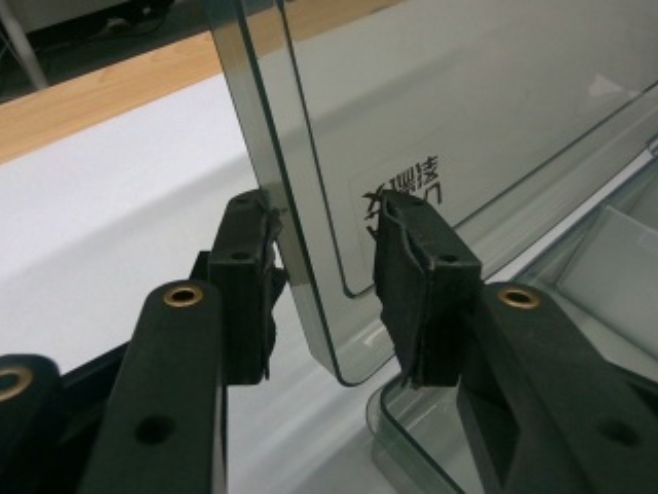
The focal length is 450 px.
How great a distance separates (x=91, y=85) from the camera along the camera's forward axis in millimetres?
300

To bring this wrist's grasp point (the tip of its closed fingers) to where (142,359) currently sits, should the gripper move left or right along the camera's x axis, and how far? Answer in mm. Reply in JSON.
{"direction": "left", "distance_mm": 27}

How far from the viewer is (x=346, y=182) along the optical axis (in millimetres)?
107

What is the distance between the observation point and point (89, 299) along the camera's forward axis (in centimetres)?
16.3

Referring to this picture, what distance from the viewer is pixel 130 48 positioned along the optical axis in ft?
5.570

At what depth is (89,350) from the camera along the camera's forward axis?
149mm

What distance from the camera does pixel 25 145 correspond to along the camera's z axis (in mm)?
255

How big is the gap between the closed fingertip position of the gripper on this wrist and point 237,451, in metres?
0.068

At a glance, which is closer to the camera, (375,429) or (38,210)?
(375,429)

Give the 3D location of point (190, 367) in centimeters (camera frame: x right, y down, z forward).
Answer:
(-1.9, 1.6, 5.9)

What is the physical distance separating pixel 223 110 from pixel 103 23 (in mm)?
1970

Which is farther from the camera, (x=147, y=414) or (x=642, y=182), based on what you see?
(x=642, y=182)

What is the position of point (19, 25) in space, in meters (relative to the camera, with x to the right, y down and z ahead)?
(-0.893, -0.639, 1.215)

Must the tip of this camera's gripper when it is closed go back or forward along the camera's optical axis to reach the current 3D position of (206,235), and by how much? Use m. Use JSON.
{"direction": "forward", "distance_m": 0.074}

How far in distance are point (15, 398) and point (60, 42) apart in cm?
209.3

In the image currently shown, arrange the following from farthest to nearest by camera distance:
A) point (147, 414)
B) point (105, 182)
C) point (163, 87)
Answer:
1. point (163, 87)
2. point (105, 182)
3. point (147, 414)

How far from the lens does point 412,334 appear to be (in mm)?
85

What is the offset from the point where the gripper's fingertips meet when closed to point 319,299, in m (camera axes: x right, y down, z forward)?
(-0.004, 0.011, 0.002)

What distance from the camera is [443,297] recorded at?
0.080m

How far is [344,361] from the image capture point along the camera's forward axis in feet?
0.409

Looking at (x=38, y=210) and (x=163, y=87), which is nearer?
(x=38, y=210)

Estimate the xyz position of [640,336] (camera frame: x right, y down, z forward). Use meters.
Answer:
(0.102, 0.029, 0.154)

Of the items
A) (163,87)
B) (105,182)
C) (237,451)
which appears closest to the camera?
(237,451)

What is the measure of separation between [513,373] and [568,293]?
0.118 m

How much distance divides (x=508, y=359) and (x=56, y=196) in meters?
0.207

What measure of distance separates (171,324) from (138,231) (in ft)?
0.442

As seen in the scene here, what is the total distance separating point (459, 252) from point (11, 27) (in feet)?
5.184
